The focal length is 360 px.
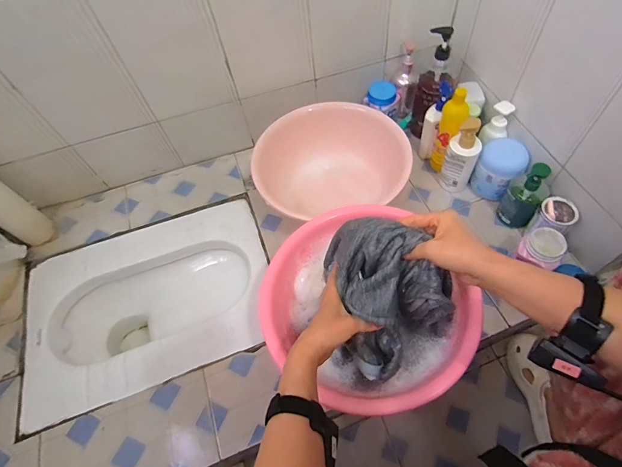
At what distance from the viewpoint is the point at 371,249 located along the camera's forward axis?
1.556ft

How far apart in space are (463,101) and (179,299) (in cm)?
79.0

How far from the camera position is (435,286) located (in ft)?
1.481

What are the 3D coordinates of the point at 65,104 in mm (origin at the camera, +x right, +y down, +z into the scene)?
(-503, -266, 790)

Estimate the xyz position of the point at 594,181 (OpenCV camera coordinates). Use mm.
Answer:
(548, -100, 645)

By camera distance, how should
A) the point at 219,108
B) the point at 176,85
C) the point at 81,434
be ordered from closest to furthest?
the point at 81,434, the point at 176,85, the point at 219,108

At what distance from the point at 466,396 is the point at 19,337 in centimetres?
93.5

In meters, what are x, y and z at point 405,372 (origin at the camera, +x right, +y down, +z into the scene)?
(0.155, 0.224, 0.566)

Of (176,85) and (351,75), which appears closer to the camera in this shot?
(176,85)

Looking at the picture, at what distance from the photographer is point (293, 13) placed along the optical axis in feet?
2.544

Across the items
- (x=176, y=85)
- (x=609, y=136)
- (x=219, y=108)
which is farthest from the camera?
(x=219, y=108)

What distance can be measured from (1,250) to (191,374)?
46.4 centimetres

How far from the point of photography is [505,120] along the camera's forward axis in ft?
2.557

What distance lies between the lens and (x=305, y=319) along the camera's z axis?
672 millimetres

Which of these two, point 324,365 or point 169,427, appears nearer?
point 324,365

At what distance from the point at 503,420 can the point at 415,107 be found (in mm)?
772

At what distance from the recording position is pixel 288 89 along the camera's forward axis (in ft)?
3.007

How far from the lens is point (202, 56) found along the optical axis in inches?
30.91

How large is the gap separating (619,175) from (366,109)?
20.30 inches

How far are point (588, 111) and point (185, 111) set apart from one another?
2.792ft

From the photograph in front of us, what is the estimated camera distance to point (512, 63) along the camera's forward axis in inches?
29.24

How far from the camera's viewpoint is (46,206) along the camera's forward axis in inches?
37.68

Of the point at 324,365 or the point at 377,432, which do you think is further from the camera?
the point at 377,432
